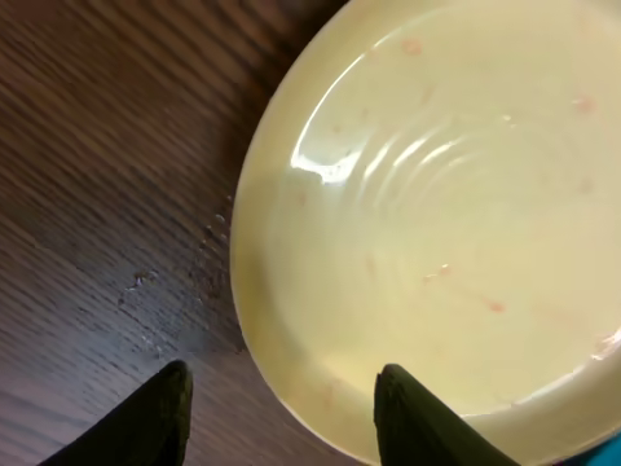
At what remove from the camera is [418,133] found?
0.482 ft

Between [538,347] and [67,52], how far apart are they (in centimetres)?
20.7

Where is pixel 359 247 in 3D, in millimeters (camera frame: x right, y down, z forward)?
(17, 5, 154)

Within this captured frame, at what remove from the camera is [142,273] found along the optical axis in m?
0.15

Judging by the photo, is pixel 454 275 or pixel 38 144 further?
pixel 454 275

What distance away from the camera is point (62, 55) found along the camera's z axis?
5.03 inches

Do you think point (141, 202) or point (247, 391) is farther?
point (247, 391)

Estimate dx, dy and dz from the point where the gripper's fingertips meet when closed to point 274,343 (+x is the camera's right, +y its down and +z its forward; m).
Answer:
(-0.006, 0.006, 0.055)

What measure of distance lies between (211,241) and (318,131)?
0.180 ft

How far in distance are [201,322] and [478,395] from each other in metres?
0.12

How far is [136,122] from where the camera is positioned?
0.449ft

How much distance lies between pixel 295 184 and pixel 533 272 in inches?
4.02

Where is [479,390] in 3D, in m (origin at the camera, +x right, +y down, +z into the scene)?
(0.070, 0.066, 0.179)

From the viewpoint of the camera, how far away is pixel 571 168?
16.0 cm

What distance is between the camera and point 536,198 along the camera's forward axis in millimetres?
161

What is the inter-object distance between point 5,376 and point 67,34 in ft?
0.41

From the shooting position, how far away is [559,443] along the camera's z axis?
173 millimetres

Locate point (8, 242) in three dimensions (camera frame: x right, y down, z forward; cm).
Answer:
(-10.6, 0.3, 13.9)

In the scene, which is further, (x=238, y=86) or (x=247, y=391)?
(x=247, y=391)

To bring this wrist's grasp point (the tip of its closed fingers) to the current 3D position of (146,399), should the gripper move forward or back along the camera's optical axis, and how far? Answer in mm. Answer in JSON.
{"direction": "back", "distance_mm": 23}

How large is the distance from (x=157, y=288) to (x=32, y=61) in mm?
85

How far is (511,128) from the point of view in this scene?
0.15 m

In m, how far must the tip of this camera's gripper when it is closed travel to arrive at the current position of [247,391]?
0.08

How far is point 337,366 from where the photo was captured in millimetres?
164

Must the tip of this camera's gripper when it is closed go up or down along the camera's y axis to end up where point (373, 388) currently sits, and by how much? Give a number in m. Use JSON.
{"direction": "down", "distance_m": 0.028}
